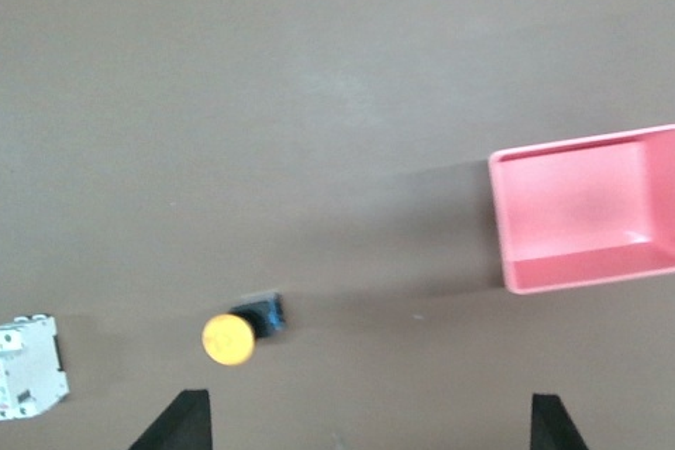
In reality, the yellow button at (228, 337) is 40 millimeters wide.
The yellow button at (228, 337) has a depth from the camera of 409 millimeters.
